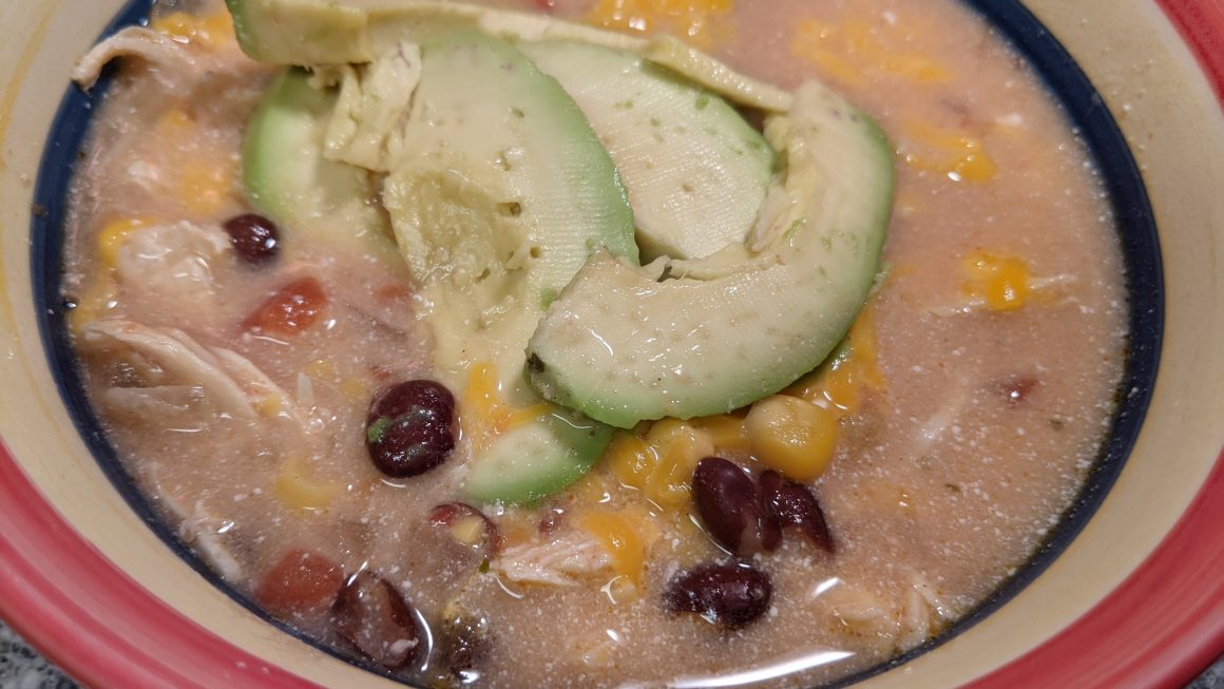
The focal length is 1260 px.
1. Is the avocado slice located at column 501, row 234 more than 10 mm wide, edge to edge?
yes
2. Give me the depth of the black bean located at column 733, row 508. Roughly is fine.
Roughly 142 mm.
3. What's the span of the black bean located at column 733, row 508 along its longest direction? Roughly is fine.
My estimate is 12 mm.
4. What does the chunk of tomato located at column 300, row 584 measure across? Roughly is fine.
It's about 7 mm across.
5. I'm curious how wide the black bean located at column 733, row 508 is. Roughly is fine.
Probably around 7 mm.
